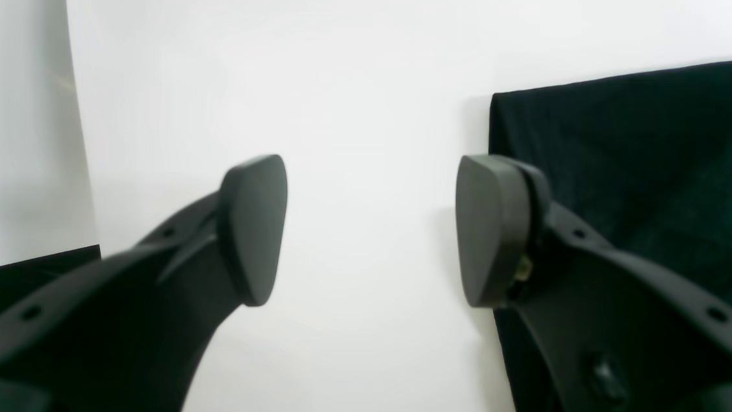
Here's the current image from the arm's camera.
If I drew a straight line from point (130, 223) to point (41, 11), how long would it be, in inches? Estimated: 10.3 in.
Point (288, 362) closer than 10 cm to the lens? No.
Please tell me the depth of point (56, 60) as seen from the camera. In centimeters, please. It's roughly 38.4 cm from the lens.
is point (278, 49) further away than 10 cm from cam Yes.
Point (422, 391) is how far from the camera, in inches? It's about 10.3 in away.
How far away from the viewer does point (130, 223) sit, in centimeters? Around 32.8 cm.
